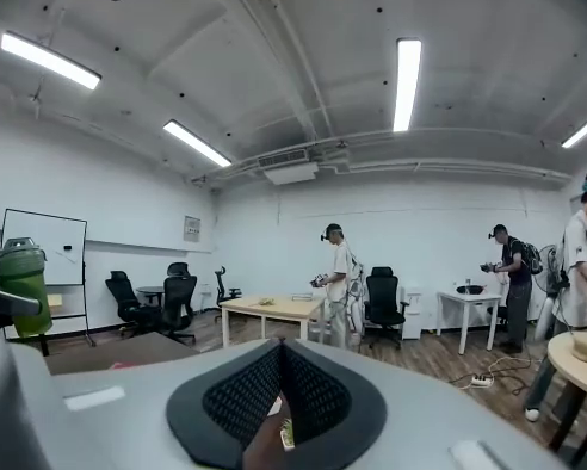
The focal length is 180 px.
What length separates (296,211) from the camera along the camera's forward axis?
3.649 metres

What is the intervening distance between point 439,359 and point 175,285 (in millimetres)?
3433

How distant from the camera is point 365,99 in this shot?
2.328 metres

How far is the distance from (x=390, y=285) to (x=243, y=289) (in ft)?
9.670

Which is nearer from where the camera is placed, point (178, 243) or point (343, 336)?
point (343, 336)

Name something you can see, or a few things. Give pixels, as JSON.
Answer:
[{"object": "cup", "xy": [23, 285]}]

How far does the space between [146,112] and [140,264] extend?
2.525 metres

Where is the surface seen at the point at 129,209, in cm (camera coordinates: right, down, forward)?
(-281.1, -51.1, 242.8)

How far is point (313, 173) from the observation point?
3.257 meters

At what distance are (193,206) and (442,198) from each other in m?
5.034

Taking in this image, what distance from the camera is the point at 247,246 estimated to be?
12.862ft

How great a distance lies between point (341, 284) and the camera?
6.049ft

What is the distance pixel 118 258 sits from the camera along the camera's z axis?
222.6 centimetres

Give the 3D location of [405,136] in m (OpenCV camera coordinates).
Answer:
(1.994, -1.794, 2.782)

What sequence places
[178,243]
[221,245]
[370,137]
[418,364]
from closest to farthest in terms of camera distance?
[418,364], [370,137], [178,243], [221,245]

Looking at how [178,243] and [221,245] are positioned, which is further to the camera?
[221,245]

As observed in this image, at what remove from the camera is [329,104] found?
97.26 inches

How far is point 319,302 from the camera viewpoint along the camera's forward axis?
1953mm
